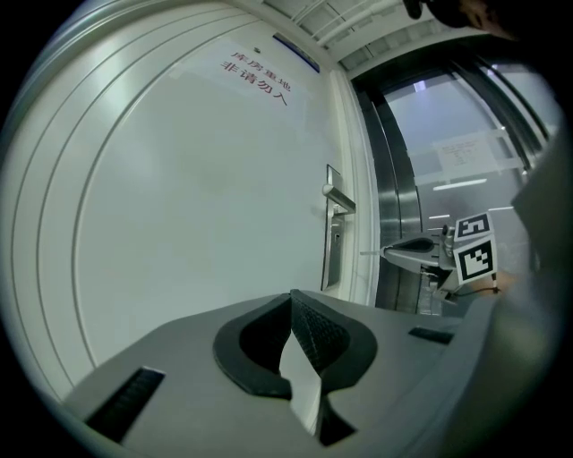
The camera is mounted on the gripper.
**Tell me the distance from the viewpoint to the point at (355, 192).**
383 millimeters.

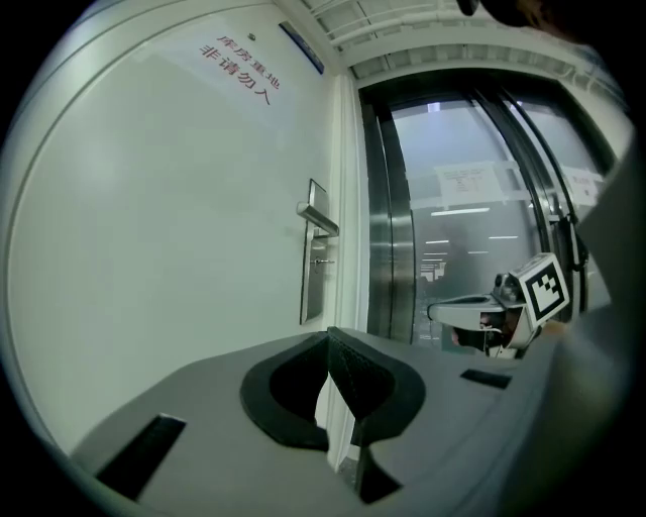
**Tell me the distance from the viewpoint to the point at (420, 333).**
584 millimeters.

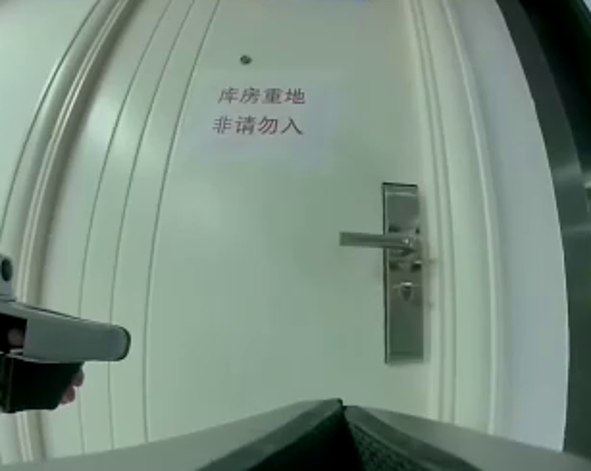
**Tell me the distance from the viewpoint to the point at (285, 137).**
587 millimeters.

